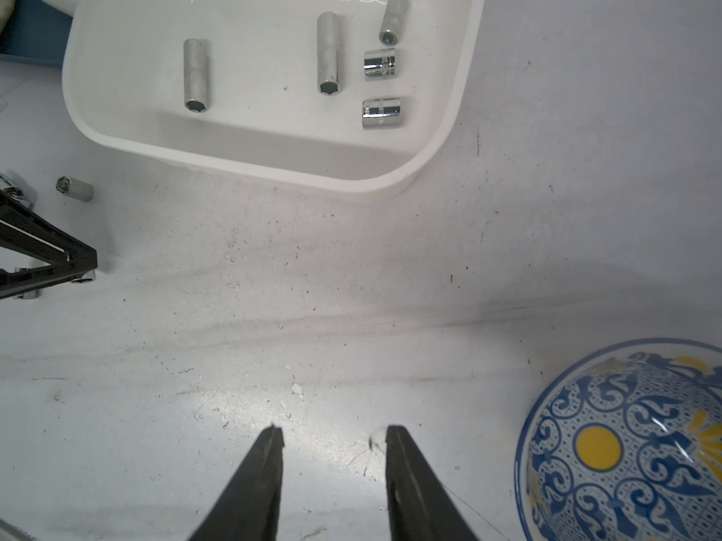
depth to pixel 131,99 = 224 mm.
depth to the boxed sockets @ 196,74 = 227 mm.
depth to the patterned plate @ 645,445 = 180 mm.
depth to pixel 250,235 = 225 mm.
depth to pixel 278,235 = 223 mm.
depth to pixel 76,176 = 247 mm.
